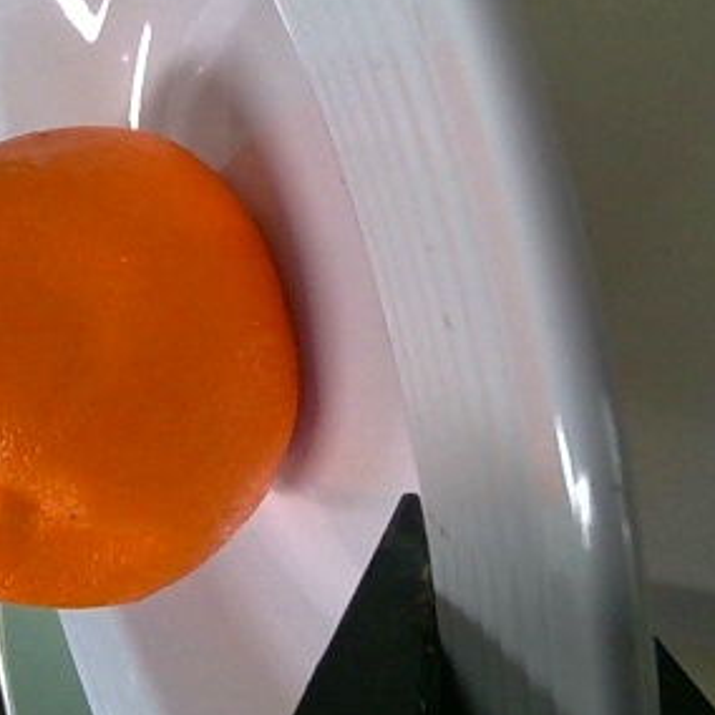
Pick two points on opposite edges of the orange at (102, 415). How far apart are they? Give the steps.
Real size ~ 6.8 cm
Edges: (32, 133), (147, 592)
Size in pixels = sqrt((147 - 32)**2 + (592 - 133)**2) = 473 px
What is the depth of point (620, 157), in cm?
14.2
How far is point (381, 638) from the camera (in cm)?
7.6
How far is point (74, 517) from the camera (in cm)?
12.9
